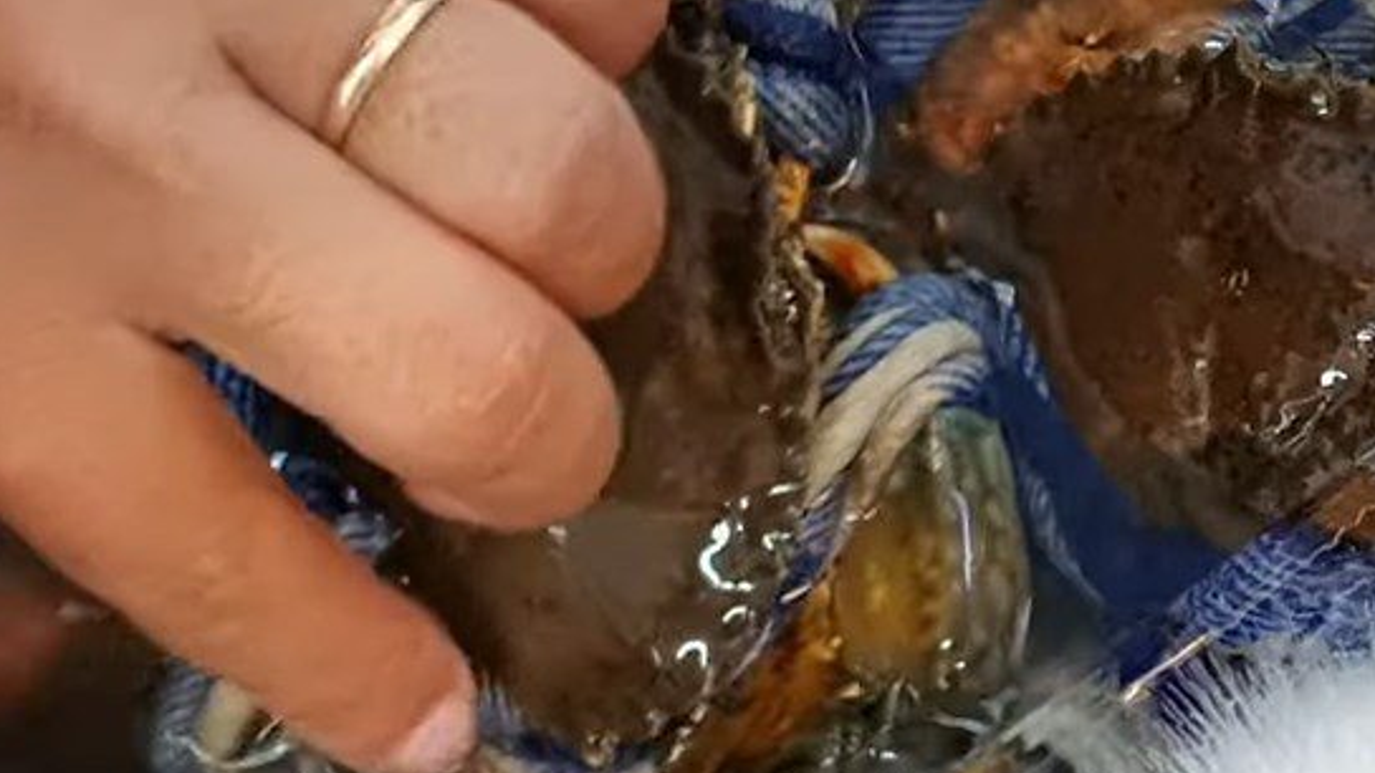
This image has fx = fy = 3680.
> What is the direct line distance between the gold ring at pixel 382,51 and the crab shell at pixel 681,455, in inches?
approx. 2.6 in
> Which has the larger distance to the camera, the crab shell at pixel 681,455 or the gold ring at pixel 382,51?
the crab shell
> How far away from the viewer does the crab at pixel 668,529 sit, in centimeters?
approx. 34.7 cm
